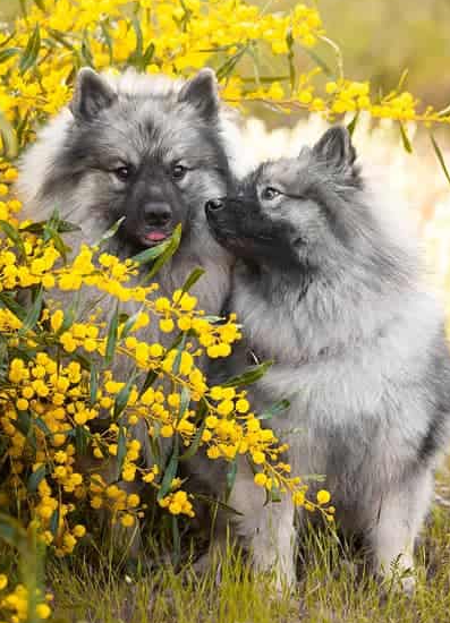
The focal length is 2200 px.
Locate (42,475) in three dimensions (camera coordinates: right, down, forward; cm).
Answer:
(-48, 43, 579)

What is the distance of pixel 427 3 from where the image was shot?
68.8 feet

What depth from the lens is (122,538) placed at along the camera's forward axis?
6697 mm

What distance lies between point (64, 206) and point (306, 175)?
2.68ft

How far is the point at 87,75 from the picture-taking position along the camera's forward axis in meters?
6.74

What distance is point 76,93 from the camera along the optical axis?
6848 mm

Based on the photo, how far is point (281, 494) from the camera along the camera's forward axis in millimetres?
6329

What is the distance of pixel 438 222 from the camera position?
11.4 meters

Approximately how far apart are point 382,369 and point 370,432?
187mm

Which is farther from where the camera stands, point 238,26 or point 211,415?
point 238,26

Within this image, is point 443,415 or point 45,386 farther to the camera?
point 443,415

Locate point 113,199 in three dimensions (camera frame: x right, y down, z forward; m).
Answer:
(-0.35, -0.35, 6.88)

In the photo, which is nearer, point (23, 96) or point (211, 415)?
point (211, 415)

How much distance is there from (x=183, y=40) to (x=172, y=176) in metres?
0.57

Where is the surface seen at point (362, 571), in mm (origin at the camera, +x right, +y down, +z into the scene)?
(422, 801, 6807)

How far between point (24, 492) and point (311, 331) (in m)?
0.97

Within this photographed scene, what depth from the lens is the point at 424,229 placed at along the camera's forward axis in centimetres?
1125

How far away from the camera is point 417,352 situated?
6.51 meters

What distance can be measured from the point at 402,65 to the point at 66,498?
12.1 meters

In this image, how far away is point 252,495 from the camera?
6.51 metres

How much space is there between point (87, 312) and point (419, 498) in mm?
1154
